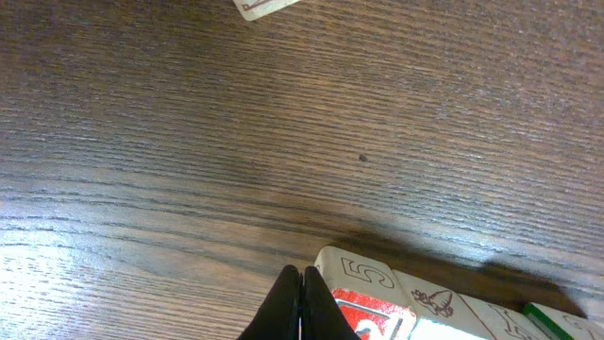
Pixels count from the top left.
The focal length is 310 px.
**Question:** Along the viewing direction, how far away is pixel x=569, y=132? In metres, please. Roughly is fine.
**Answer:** 0.12 metres

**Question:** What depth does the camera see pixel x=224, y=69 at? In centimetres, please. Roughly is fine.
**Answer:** 11 centimetres

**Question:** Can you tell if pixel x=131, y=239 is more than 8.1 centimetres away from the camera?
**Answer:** yes

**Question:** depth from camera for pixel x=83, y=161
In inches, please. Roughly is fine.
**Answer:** 5 inches

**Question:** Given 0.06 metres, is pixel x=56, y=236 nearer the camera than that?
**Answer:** no

